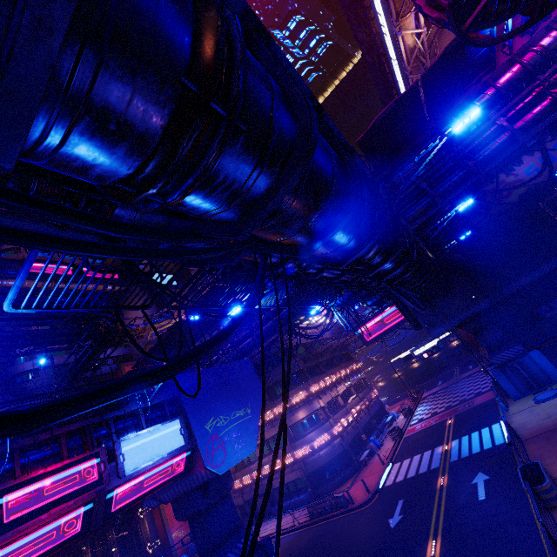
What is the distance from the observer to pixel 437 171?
1889 centimetres

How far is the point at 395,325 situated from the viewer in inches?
1895

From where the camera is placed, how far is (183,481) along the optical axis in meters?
16.4

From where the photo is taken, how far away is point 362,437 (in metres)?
32.1

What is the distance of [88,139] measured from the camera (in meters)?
1.75

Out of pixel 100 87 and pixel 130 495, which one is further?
pixel 130 495

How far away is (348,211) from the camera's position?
13.0ft

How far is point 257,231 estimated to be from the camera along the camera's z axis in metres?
3.71

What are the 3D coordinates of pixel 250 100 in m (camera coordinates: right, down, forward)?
(-0.23, -1.47, 2.30)

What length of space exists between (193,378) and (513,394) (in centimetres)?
2630

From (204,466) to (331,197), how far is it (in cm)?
1685

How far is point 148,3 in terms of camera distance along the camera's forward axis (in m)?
1.56

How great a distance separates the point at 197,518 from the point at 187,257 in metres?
21.0

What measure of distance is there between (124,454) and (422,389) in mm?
52730

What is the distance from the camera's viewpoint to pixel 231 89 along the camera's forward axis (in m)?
2.09

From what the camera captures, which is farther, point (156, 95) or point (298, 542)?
point (298, 542)

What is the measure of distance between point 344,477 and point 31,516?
2650cm

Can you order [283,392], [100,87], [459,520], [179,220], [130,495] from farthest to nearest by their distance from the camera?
[459,520], [130,495], [179,220], [283,392], [100,87]

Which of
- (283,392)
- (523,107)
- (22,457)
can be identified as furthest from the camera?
(523,107)

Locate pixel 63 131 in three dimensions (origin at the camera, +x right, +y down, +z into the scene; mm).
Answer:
(-1282, -873, 1657)

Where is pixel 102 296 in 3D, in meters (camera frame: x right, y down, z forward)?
(-14.70, 1.49, 23.23)

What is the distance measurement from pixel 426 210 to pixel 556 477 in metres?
15.2

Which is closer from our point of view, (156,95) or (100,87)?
(100,87)
